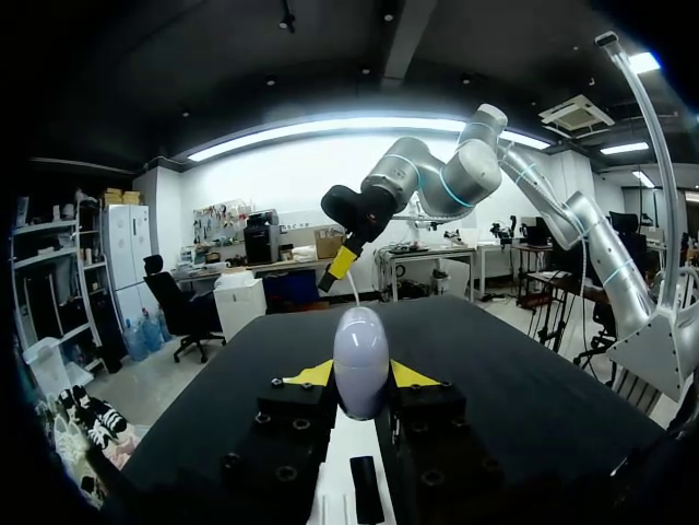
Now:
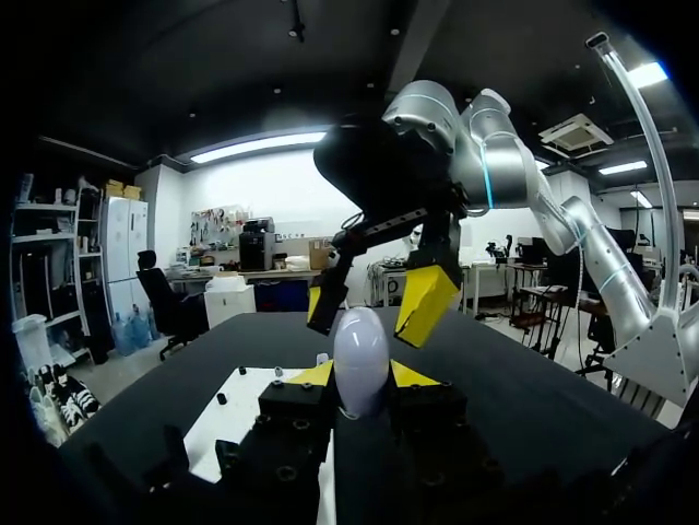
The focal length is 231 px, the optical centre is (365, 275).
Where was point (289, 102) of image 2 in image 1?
[284, 95]
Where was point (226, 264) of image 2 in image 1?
[232, 259]
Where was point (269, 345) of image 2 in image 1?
[297, 350]
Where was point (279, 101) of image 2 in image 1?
[273, 91]
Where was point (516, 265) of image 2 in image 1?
[520, 246]
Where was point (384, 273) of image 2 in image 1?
[392, 259]
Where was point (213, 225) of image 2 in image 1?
[216, 222]
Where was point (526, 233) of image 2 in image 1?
[530, 213]
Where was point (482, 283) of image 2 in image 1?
[488, 264]
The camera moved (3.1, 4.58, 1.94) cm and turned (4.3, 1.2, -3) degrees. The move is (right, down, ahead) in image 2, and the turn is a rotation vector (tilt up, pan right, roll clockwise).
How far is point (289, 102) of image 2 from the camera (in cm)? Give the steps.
Same point in image 1: (284, 95)
Lens distortion: too large to triangulate
Depth ≈ 232.9 cm
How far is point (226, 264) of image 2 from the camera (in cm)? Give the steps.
Same point in image 1: (232, 259)
Lens distortion: too large to triangulate
Depth ≈ 289.4 cm
